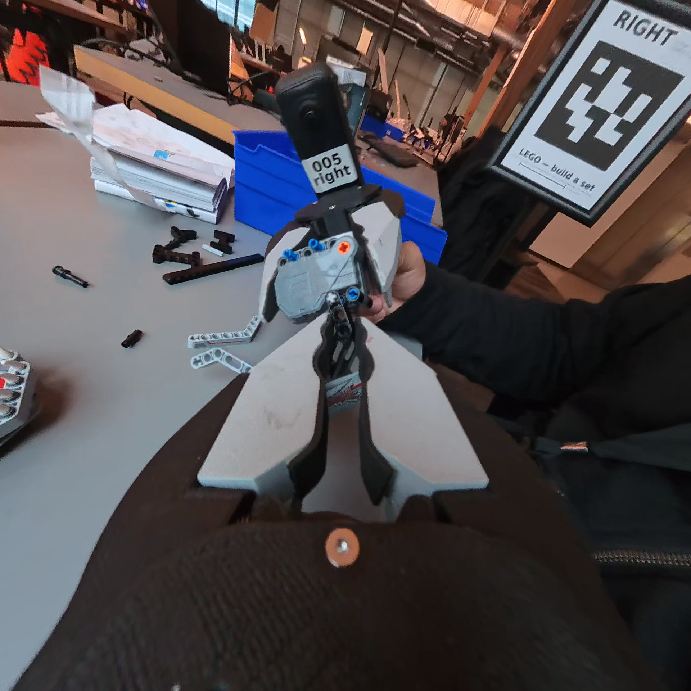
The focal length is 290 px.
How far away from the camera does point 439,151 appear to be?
11.890 ft

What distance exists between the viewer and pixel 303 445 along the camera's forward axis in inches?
2.83

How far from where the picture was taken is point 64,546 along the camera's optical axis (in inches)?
4.74

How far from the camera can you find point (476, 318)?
31.9 cm

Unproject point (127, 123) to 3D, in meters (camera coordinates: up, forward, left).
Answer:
(0.370, 0.482, 0.362)

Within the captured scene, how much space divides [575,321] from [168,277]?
1.387 feet

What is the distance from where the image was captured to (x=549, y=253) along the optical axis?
187.93 inches

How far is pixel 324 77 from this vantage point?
0.191m

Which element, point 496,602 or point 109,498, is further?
point 109,498

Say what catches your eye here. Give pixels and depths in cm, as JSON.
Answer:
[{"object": "grey table", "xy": [93, 411], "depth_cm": 16.2}, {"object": "grey motor block", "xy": [317, 278], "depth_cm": 14.2}, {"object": "blue bin", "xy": [261, 179], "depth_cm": 36.0}, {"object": "small connector", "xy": [131, 338], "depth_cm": 19.8}, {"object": "stickered grey panel", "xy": [342, 398], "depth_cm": 15.0}, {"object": "black pin", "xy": [71, 276], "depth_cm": 21.9}]

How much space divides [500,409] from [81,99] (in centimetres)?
56.7

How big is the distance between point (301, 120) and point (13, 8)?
6.839 feet

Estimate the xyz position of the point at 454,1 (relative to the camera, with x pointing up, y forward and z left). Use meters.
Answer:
(5.370, 4.527, -1.700)

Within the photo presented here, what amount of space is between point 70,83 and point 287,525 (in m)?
0.315

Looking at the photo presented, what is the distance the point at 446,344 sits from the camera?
331 mm

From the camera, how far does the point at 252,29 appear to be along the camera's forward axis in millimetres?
2474

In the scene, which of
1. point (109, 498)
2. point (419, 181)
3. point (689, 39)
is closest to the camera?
point (109, 498)
